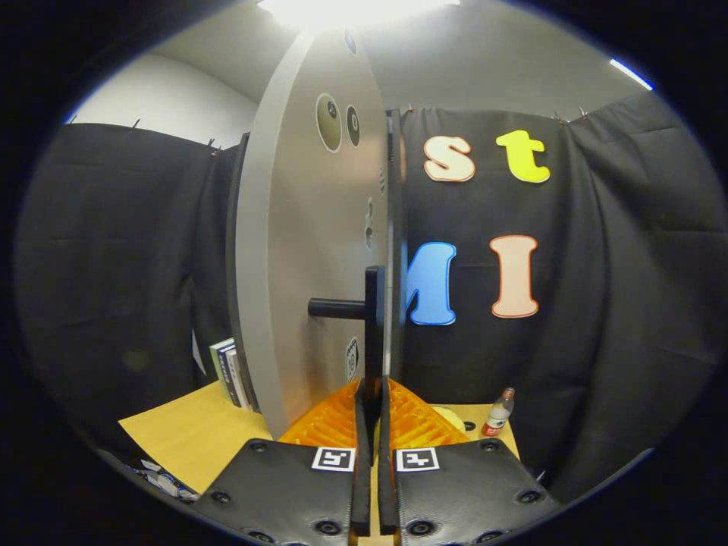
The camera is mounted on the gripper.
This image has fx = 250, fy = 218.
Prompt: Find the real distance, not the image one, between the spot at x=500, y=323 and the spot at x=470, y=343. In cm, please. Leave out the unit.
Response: 11.0

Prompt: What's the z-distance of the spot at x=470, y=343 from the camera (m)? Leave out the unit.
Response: 0.636

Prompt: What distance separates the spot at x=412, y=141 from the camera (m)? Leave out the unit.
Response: 0.686

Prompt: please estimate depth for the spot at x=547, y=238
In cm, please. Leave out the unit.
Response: 55.4

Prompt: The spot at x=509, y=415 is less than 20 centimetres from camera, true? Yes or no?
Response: no

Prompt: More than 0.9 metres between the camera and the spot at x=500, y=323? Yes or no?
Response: no

